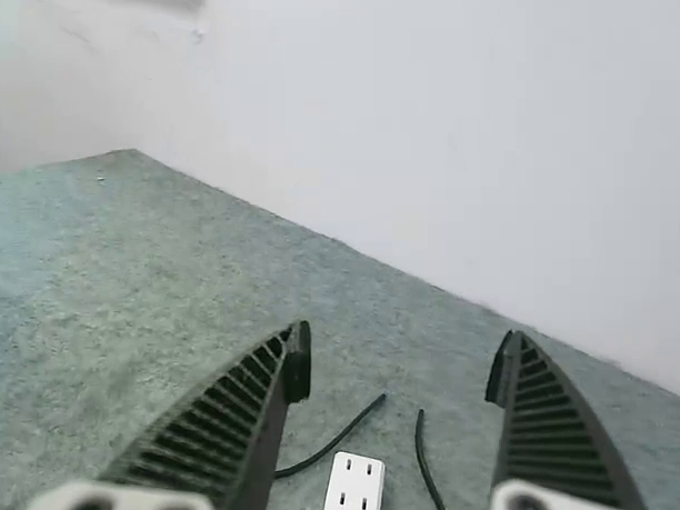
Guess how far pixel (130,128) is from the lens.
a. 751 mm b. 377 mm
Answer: a
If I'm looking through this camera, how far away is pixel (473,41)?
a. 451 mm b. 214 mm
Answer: a
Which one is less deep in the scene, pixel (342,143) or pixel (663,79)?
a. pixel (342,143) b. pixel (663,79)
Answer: b
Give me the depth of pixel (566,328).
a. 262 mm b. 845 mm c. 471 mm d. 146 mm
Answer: c
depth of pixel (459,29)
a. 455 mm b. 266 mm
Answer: a
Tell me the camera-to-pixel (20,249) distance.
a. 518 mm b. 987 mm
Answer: a
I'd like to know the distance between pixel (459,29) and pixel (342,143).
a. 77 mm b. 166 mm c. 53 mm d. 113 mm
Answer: b
